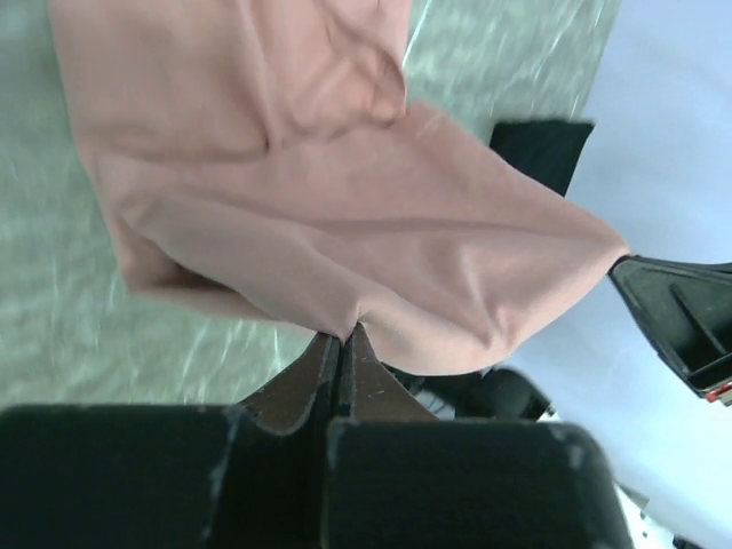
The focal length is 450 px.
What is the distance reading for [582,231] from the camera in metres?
0.265

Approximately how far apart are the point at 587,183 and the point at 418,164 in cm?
48.7

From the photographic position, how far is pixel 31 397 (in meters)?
0.254

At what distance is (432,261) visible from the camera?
0.766ft

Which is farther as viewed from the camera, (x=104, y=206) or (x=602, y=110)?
(x=602, y=110)

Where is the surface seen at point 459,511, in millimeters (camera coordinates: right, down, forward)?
(6, 16, 29)

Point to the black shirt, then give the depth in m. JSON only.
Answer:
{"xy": [547, 146], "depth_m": 0.546}

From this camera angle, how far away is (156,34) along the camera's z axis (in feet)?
0.702

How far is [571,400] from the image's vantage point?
79.4 cm

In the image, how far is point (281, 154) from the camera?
27.6 centimetres

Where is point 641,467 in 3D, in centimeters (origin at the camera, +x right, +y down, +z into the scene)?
(45.9, 31.5, 73.4)

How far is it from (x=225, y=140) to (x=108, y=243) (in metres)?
0.088

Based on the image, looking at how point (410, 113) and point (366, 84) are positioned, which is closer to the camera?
point (366, 84)

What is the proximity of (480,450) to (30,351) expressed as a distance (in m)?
0.287

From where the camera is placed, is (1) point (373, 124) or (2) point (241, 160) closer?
(2) point (241, 160)

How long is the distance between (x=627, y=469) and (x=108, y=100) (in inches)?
34.88

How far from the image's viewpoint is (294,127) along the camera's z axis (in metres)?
0.284

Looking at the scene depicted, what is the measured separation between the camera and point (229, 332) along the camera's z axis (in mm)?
339
